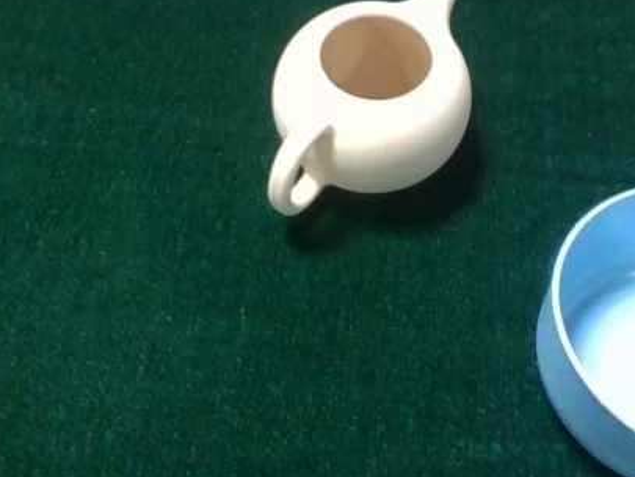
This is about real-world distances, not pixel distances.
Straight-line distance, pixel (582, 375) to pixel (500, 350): 6.0 centimetres.
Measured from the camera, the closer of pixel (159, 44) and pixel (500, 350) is pixel (500, 350).
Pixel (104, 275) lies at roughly 39.4 centimetres from the camera.
